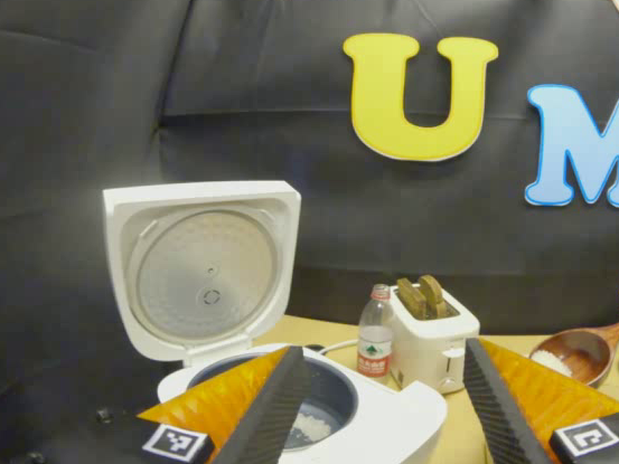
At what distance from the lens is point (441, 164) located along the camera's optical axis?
734 mm

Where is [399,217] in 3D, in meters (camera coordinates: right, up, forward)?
(0.201, 0.036, 0.789)

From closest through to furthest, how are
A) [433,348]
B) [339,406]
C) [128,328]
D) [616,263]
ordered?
1. [128,328]
2. [339,406]
3. [433,348]
4. [616,263]

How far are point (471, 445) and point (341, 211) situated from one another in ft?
2.02

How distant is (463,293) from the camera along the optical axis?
791mm

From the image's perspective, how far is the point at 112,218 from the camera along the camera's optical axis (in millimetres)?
309

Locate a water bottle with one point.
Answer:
[374, 334]

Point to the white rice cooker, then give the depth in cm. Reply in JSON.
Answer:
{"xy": [349, 446], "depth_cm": 29.1}

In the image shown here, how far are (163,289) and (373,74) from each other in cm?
65.9

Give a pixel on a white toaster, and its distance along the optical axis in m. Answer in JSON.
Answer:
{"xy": [431, 334], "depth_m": 0.551}

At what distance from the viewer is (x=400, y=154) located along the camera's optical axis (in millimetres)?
756

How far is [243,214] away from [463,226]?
0.54 meters

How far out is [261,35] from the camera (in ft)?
2.54

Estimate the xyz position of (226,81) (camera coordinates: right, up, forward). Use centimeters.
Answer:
(-22.9, 42.3, 82.3)

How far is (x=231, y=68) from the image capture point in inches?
32.01

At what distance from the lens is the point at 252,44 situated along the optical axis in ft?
2.58

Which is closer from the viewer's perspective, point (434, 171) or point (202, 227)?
point (202, 227)

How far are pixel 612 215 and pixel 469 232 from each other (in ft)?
1.25

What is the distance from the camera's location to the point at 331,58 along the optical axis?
0.74 meters

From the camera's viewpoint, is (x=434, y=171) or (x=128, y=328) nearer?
(x=128, y=328)
